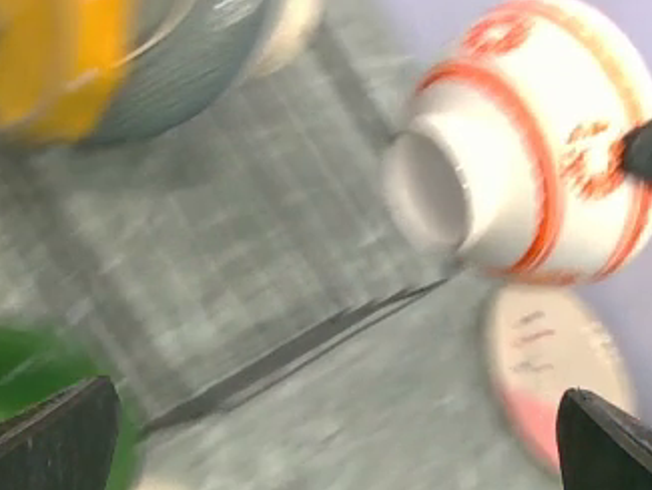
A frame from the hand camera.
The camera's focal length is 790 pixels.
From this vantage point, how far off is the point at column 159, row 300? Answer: The point at column 159, row 300 sits about 50.7 cm away.
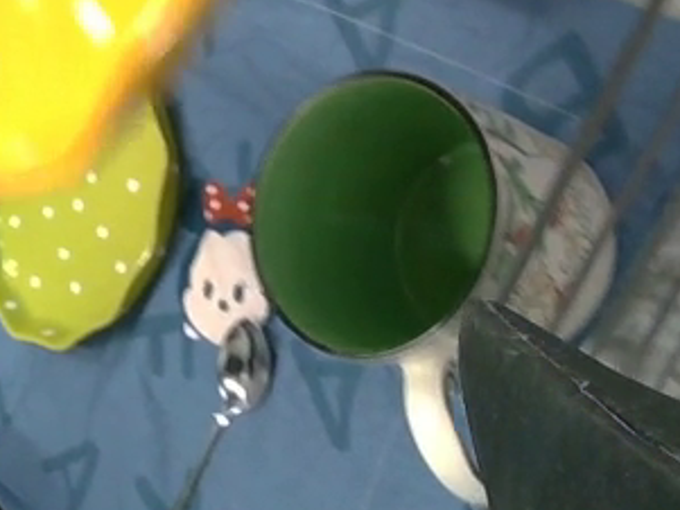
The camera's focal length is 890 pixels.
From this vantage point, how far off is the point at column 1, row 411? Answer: The point at column 1, row 411 sits about 59.0 cm away.
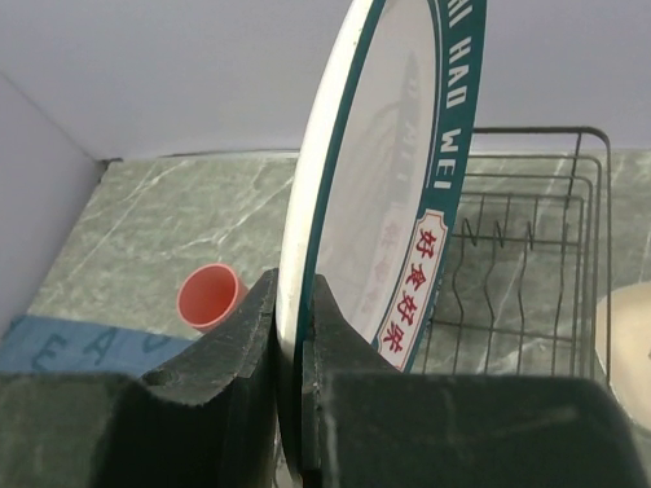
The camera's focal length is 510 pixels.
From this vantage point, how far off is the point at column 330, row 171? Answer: The point at column 330, row 171 sits about 10.1 cm away.
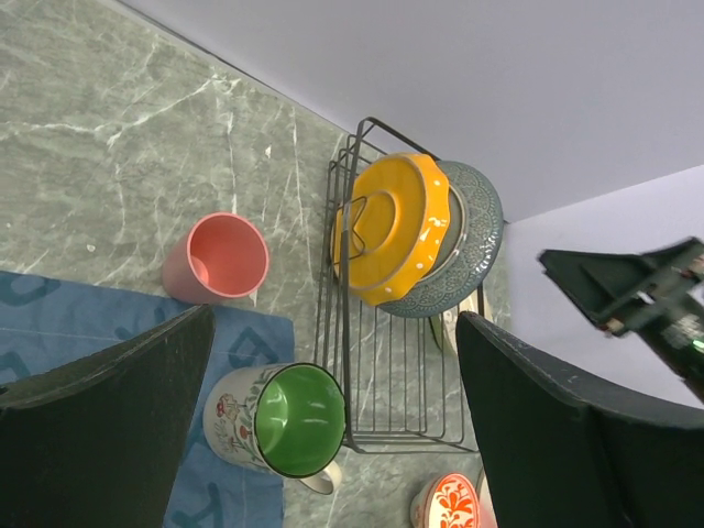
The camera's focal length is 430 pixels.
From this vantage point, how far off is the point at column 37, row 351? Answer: The point at column 37, row 351 sits about 35.5 cm away.
